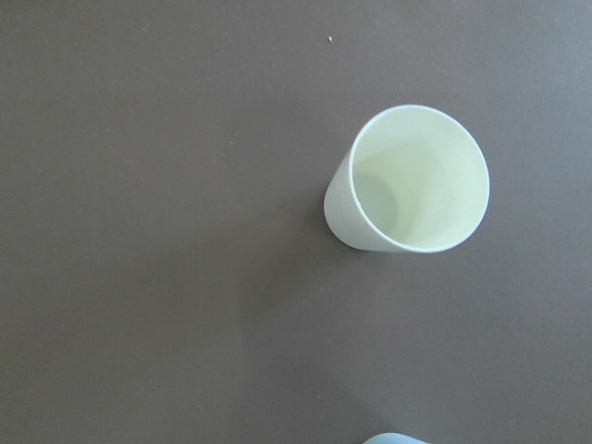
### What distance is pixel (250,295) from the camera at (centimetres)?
28 centimetres

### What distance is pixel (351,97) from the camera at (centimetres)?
32 centimetres

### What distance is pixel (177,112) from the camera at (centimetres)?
30 centimetres

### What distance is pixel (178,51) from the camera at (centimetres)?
30 centimetres

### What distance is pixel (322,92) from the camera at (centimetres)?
32 centimetres

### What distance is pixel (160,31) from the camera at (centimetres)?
30 centimetres

